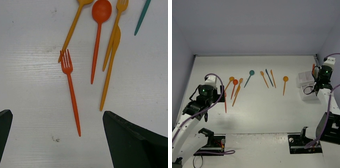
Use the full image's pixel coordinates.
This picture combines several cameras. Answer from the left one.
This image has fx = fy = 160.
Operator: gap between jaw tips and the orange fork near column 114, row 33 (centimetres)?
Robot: 25.3 cm
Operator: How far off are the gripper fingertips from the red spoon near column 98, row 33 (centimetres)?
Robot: 24.0 cm
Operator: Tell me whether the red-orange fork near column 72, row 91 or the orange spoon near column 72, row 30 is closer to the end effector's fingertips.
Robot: the red-orange fork
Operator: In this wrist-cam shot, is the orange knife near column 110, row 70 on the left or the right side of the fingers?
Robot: right
